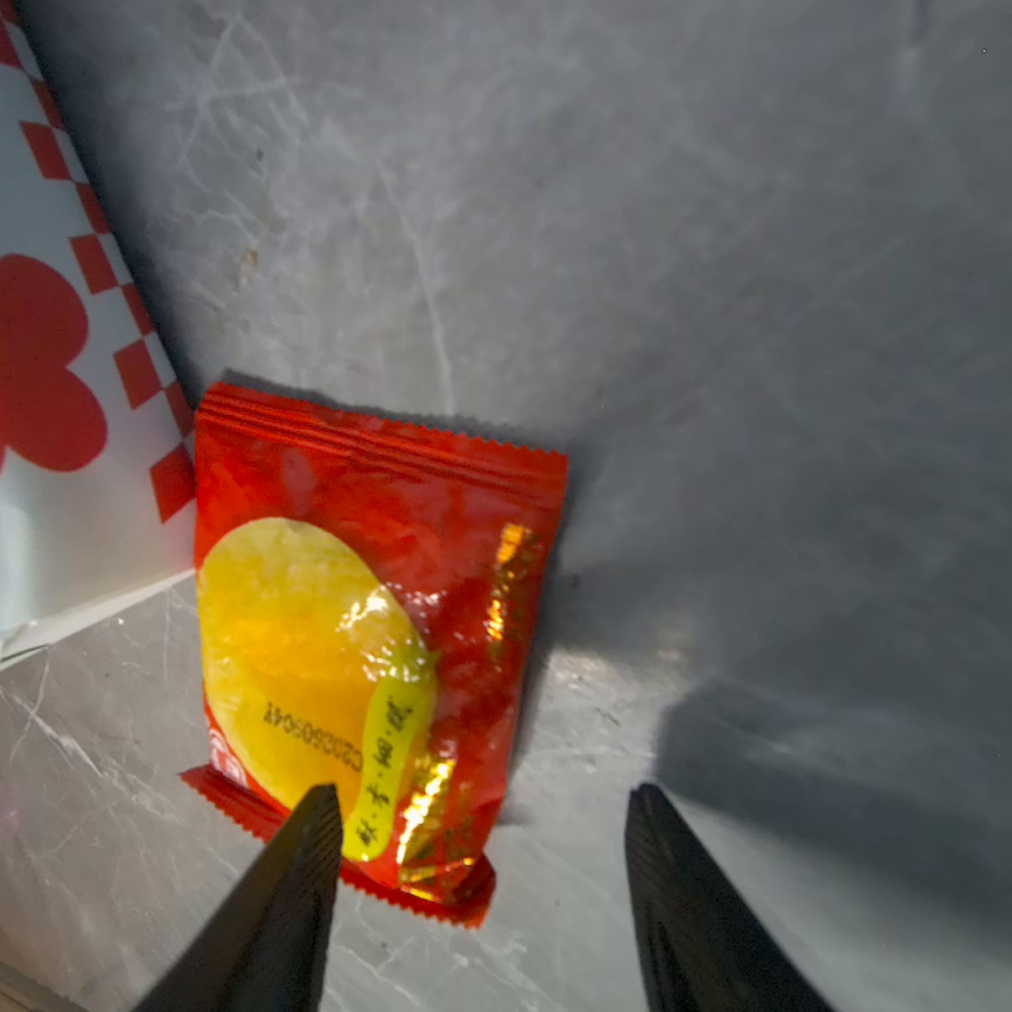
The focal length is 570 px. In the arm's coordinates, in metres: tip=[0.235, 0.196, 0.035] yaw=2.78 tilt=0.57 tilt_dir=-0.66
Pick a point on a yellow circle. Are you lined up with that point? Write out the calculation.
Yellow circle: at (356, 612)
Where the gripper would land: (524, 745)
Gap right in the image: about -0.029 m
Gap up in the image: about 0.024 m
Image right, in the arm's axes = (cos(yaw), sin(yaw)) = (cos(2.78), sin(2.78)) = (-0.935, 0.354)
Image up, in the arm's axes = (-sin(yaw), cos(yaw)) = (-0.354, -0.935)
Move = gap right * image right + gap up * image up = -0.029 * (-0.935, 0.354) + 0.024 * (-0.354, -0.935) = (0.019, -0.033) m
New position = tip + move = (0.235, 0.196) + (0.019, -0.033) = (0.254, 0.163) m
Length of the move = sqrt(0.019^2 + (-0.033)^2) = 0.038 m
Lined up (within 0.02 m)? 0.038 >= 0.02, so no
